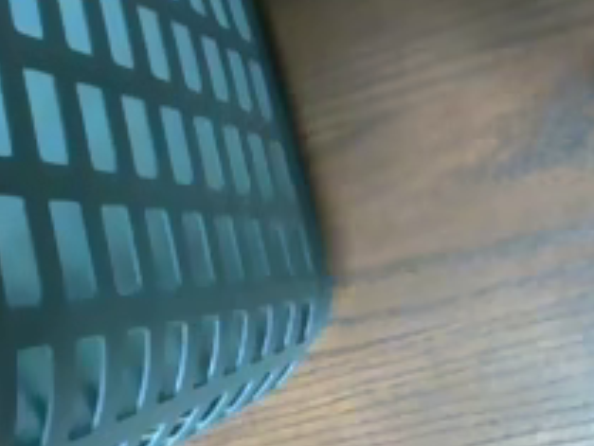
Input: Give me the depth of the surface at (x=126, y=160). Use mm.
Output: 248 mm
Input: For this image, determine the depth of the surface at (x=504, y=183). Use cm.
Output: 39.2 cm
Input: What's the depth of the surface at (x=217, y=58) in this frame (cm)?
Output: 34.9 cm
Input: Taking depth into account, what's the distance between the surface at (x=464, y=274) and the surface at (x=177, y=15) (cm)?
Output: 16.4 cm
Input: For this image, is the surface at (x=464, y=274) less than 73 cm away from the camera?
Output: yes
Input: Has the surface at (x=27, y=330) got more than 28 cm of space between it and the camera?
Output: no
